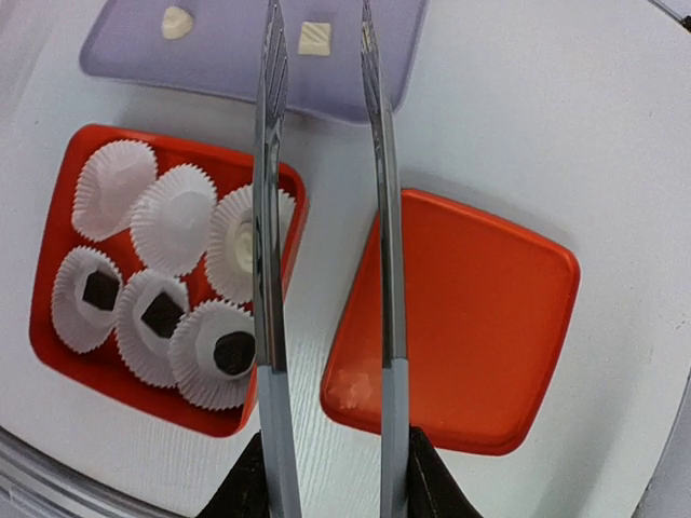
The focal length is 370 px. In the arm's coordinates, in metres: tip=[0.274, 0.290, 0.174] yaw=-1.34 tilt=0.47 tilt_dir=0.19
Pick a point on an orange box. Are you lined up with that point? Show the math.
Orange box: at (99, 369)
Going straight down, the gripper lands at: (330, 331)
Error right in the picture ≈ -0.184 m
Error up in the picture ≈ -0.030 m
Picture right, in the arm's axes = (cos(yaw), sin(yaw)) = (cos(-1.34), sin(-1.34)) = (0.229, -0.973)
Picture up, in the arm's axes = (-sin(yaw), cos(yaw)) = (0.973, 0.229)
Move = error right × picture right + error up × picture up = -0.184 × (0.229, -0.973) + (-0.030) × (0.973, 0.229) = (-0.071, 0.172) m
Target = tip + move = (0.274, 0.290) + (-0.071, 0.172) = (0.203, 0.462) m
Distance to move = √((-0.071)² + 0.172²) = 0.186 m
Lined up (within 0.02 m)? 0.186 ≥ 0.02, so no
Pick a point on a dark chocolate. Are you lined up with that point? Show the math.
Dark chocolate: at (233, 351)
Going straight down, the gripper lands at: (330, 331)
Error right in the picture ≈ -0.073 m
Error up in the picture ≈ -0.013 m
Picture right, in the arm's axes = (cos(yaw), sin(yaw)) = (cos(-1.34), sin(-1.34)) = (0.229, -0.973)
Picture up, in the arm's axes = (-sin(yaw), cos(yaw)) = (0.973, 0.229)
Move = error right × picture right + error up × picture up = -0.073 × (0.229, -0.973) + (-0.013) × (0.973, 0.229) = (-0.029, 0.068) m
Target = tip + move = (0.274, 0.290) + (-0.029, 0.068) = (0.245, 0.358) m
Distance to move = √((-0.029)² + 0.068²) = 0.074 m
Lined up (within 0.02 m)? 0.074 ≥ 0.02, so no
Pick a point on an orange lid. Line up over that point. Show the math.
Orange lid: at (490, 286)
Going straight down, the gripper lands at: (330, 331)
Error right in the picture ≈ 0.127 m
Error up in the picture ≈ 0.031 m
Picture right, in the arm's axes = (cos(yaw), sin(yaw)) = (cos(-1.34), sin(-1.34)) = (0.229, -0.973)
Picture up, in the arm's axes = (-sin(yaw), cos(yaw)) = (0.973, 0.229)
Move = error right × picture right + error up × picture up = 0.127 × (0.229, -0.973) + 0.031 × (0.973, 0.229) = (0.059, -0.116) m
Target = tip + move = (0.274, 0.290) + (0.059, -0.116) = (0.333, 0.174) m
Distance to move = √(0.059² + (-0.116)²) = 0.130 m
Lined up to begin with (within 0.02 m)? 0.130 ≥ 0.02, so no
